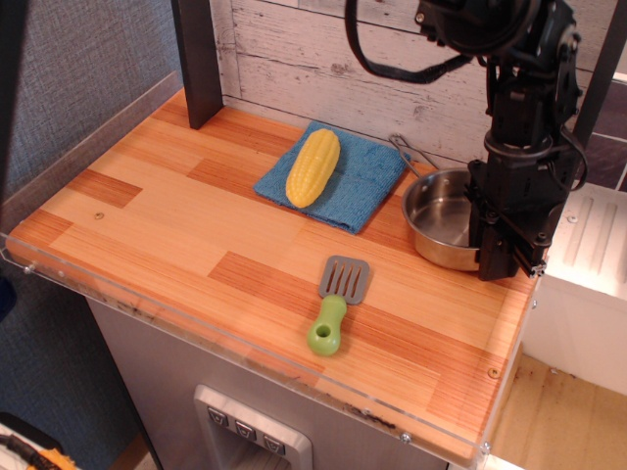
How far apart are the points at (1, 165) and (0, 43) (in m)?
0.03
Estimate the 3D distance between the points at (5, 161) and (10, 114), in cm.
1.2
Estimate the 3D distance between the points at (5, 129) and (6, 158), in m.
0.007
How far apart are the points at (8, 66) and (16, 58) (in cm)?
0.2
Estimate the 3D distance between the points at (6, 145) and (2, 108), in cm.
0.9
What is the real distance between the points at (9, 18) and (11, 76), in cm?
1.3
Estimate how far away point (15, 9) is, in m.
0.12
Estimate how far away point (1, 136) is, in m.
0.14
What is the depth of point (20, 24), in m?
0.13
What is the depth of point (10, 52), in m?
0.13
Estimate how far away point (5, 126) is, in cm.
13.5
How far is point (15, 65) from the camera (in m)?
0.13
